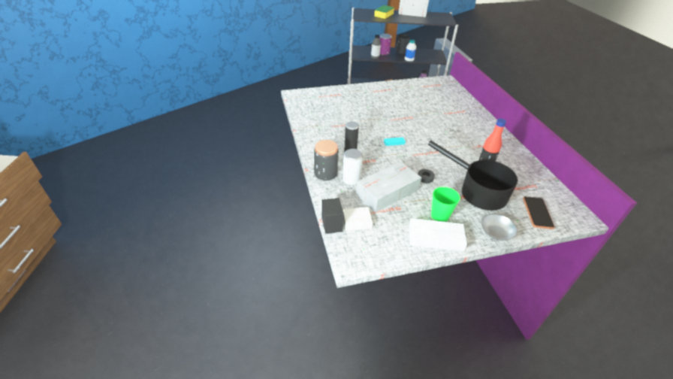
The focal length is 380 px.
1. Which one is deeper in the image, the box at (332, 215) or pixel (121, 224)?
Pixel (121, 224).
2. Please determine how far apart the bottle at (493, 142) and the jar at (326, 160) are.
2.0 feet.
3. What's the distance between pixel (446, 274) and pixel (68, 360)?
6.0 feet.
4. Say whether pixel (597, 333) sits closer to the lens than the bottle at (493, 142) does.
No.
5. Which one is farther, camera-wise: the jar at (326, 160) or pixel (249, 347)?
Pixel (249, 347).
